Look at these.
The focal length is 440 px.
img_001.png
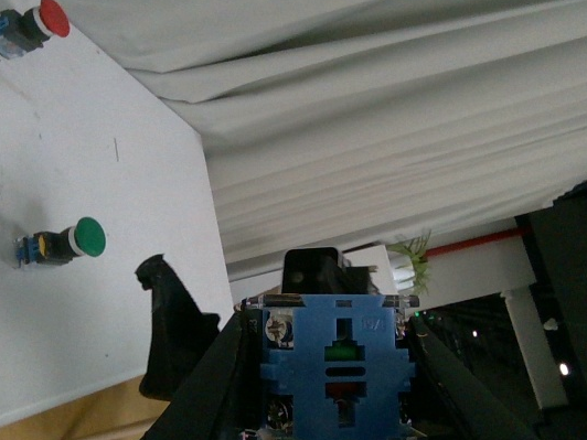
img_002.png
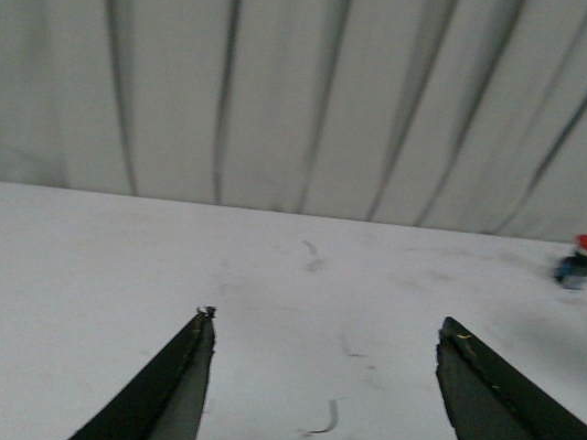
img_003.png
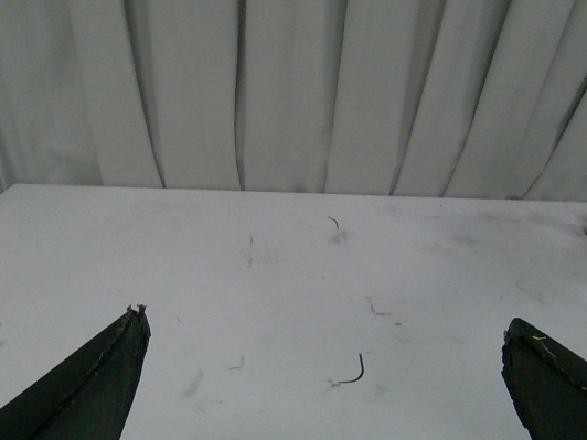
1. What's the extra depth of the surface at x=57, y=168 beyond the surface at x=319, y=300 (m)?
0.189 m
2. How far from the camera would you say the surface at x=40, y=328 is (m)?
0.434 m
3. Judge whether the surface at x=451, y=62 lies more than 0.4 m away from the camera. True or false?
True
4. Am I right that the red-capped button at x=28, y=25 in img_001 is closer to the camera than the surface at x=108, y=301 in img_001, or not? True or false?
True
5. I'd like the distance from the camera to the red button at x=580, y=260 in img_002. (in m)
0.618 m
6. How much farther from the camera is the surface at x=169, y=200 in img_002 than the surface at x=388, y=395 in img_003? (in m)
0.278 m
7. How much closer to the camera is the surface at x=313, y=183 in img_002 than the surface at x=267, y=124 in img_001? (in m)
0.308 m
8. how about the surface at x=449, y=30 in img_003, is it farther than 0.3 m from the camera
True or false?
True
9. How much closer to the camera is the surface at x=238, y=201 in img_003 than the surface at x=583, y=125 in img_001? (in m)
0.633 m
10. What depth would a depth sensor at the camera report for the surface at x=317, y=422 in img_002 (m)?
0.393 m
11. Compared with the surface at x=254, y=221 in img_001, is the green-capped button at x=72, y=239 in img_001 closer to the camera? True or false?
True
